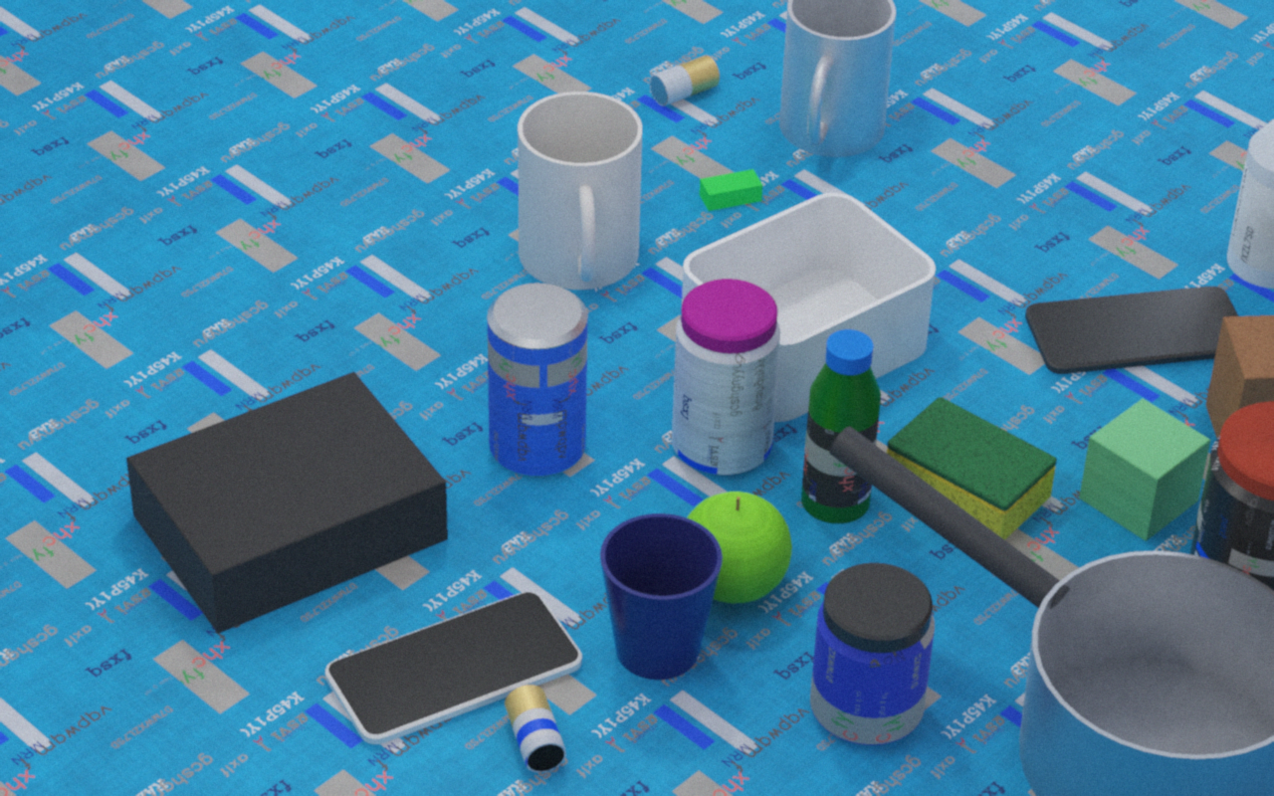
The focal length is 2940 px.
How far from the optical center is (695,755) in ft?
5.93

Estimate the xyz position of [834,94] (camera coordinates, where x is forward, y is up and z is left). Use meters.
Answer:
(2.229, 0.230, -0.150)

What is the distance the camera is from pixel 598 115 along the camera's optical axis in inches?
84.28

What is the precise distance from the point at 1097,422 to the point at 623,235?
36.5cm

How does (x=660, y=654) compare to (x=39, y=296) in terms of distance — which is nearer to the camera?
(x=660, y=654)

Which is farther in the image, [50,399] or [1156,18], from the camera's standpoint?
[1156,18]

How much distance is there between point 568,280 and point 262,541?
376 millimetres

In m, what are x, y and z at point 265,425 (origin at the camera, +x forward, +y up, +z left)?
(1.944, -0.018, 0.246)

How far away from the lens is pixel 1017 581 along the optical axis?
1.80 m

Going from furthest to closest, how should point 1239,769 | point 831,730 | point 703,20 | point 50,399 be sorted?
point 703,20 → point 50,399 → point 831,730 → point 1239,769

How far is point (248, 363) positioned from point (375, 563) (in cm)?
22.8

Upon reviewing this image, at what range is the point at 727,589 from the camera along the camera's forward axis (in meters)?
1.87

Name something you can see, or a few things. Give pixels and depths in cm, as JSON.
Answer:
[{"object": "block", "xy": [731, 190], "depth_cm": 220.9}, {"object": "bottle", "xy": [828, 416], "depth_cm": 190.4}]

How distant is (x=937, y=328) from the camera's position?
211.8 cm

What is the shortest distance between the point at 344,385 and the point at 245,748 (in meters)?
0.28

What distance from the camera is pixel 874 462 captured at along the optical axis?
1.83 m

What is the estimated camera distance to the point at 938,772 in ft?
5.91

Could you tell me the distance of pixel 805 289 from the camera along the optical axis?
2143 millimetres
